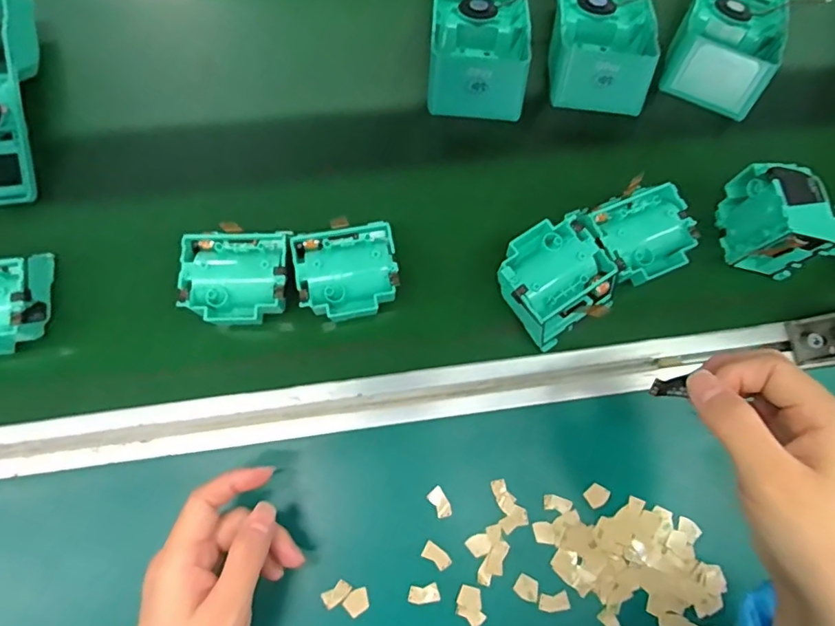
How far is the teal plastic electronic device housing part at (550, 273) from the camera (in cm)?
40.1
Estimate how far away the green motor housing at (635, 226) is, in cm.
41.1
